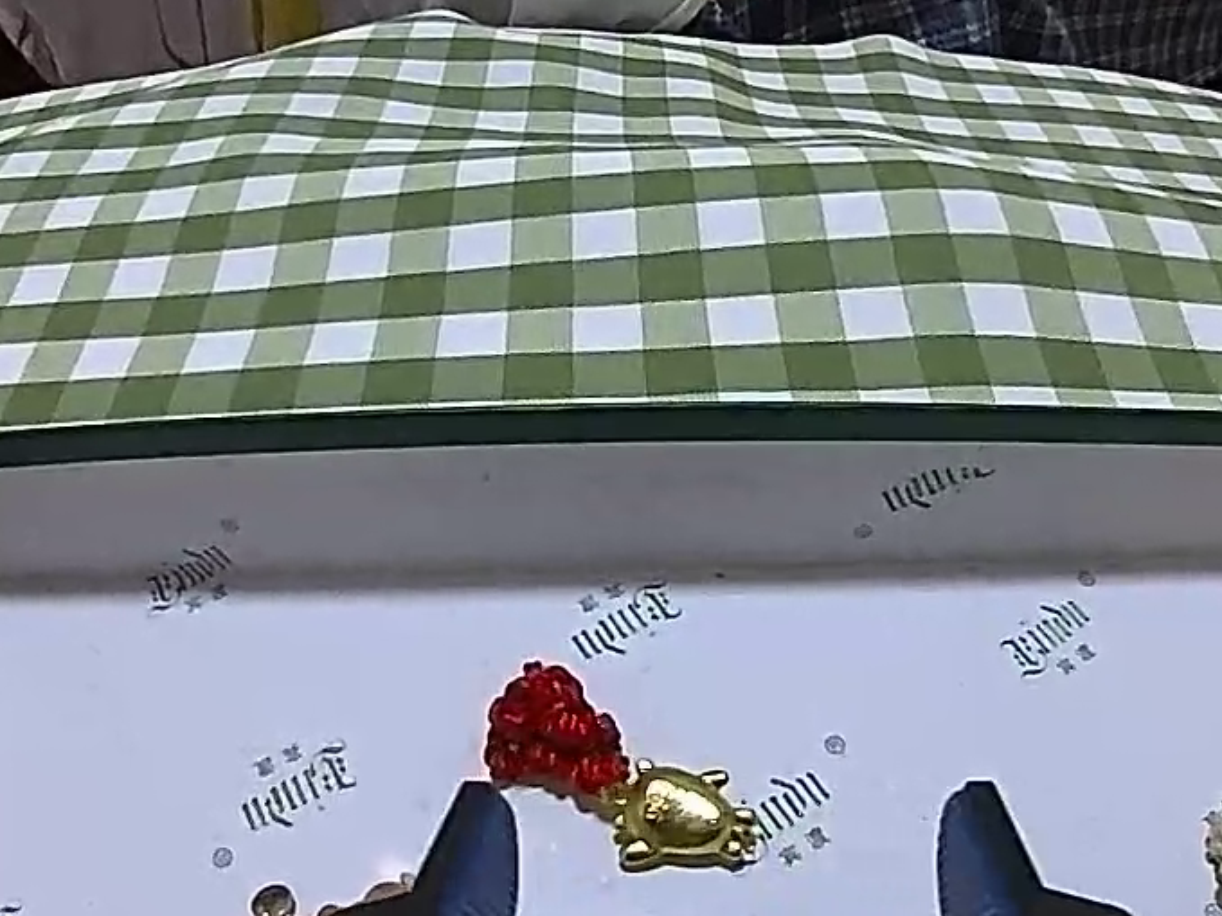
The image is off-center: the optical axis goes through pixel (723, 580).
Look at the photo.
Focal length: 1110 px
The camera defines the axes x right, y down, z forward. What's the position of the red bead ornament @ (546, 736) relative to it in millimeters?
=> [-26, 28, 151]
